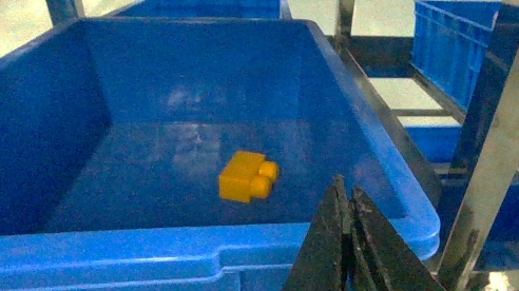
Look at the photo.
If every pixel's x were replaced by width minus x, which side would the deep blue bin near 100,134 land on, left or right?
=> right
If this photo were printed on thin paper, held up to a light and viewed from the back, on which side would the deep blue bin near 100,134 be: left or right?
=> right
